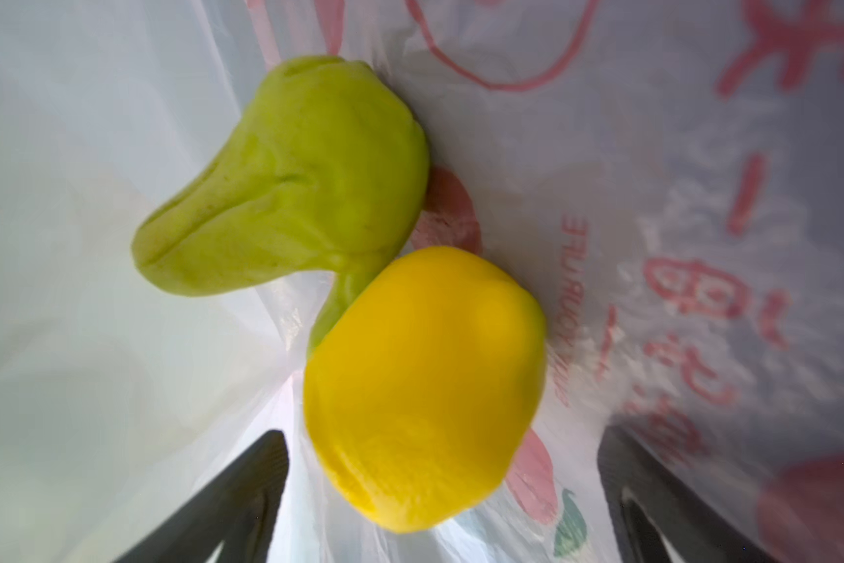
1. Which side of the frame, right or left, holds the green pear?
left
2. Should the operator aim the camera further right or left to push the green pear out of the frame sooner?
right
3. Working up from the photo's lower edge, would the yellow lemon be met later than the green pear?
no
